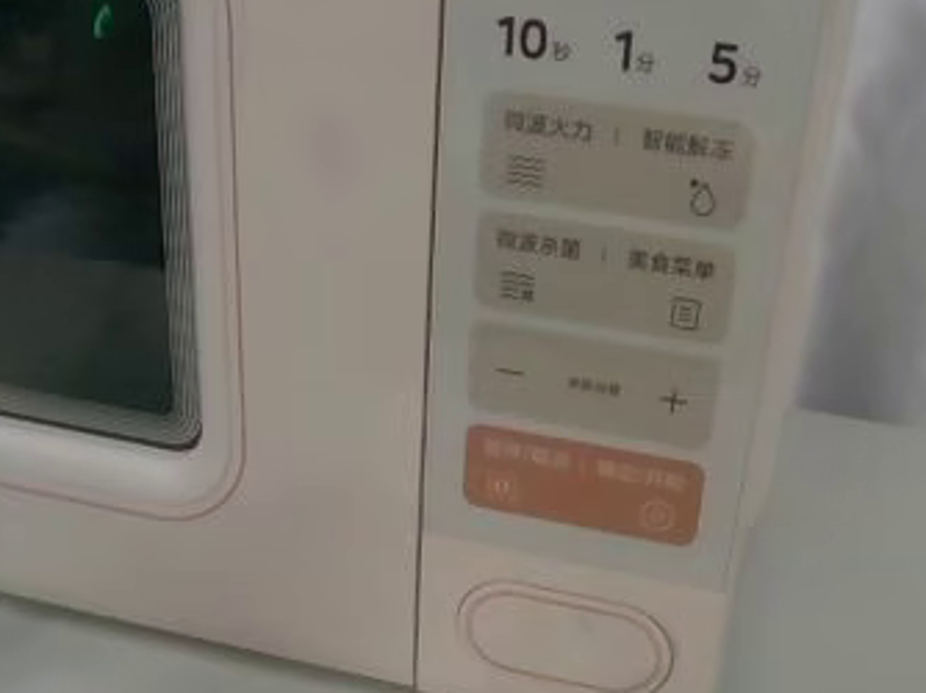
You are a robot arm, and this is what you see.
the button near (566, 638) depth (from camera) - 285 millimetres.
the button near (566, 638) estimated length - 57 millimetres.
